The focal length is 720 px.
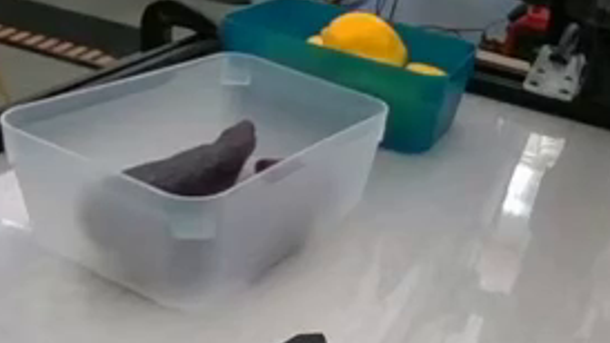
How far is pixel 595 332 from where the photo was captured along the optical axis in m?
0.369

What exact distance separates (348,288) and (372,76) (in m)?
0.202

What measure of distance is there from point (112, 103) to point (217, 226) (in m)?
0.137

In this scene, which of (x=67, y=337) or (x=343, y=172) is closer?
(x=67, y=337)

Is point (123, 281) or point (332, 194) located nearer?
point (123, 281)

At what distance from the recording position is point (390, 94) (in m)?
0.543

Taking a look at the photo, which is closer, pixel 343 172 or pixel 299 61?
pixel 343 172

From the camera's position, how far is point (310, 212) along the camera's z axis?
417 mm

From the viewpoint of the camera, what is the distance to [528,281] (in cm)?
41.2

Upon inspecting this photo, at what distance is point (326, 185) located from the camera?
0.417 metres

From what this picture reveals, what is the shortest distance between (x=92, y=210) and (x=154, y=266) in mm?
38

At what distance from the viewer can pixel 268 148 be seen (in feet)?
1.657

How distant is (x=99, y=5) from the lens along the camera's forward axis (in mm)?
3794

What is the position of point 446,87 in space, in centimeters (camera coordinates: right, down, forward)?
(10.5, -6.2, 53.4)

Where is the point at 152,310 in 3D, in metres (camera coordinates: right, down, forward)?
(-0.072, 0.068, 0.364)

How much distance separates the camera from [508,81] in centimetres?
72.2

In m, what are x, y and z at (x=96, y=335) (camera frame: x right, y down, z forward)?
(-0.092, 0.075, 0.344)

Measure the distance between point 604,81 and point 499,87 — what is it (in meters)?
0.102

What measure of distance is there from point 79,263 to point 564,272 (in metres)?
0.273

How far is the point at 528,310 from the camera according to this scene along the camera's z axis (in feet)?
1.264

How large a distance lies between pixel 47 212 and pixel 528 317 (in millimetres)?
251

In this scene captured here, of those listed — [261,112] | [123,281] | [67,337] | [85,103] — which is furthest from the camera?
[261,112]

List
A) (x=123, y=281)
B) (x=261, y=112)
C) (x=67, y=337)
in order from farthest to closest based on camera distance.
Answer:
(x=261, y=112), (x=123, y=281), (x=67, y=337)
